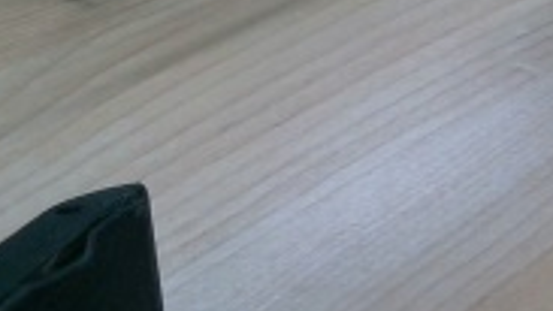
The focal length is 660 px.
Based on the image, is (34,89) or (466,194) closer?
(466,194)

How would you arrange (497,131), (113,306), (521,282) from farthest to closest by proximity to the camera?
(497,131) → (521,282) → (113,306)

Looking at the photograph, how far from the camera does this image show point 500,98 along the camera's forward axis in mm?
165

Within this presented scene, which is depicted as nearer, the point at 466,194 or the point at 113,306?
the point at 113,306

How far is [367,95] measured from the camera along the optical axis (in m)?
0.169

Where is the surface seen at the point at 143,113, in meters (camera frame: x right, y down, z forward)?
(-0.031, -0.010, 0.171)

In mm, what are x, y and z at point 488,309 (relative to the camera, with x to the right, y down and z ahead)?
(45, 33, 134)

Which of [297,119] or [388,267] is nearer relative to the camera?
[388,267]

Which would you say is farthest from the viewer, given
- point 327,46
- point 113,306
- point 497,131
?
point 327,46

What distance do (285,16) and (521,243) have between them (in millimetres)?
91

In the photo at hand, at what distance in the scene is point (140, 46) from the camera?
0.605ft

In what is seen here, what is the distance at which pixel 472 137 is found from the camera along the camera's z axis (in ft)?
0.522

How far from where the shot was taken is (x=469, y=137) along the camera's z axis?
0.159 metres

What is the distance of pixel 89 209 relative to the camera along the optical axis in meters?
0.083

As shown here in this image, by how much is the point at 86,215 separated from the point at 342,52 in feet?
0.362

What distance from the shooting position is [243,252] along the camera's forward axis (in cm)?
14.7

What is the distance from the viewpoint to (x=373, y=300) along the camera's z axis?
0.452 ft

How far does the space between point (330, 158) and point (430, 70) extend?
39 mm

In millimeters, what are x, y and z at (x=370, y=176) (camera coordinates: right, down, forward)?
(23, 5, 155)

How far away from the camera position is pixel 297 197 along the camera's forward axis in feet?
0.504

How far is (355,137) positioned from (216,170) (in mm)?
34

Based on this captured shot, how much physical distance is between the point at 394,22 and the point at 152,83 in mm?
67
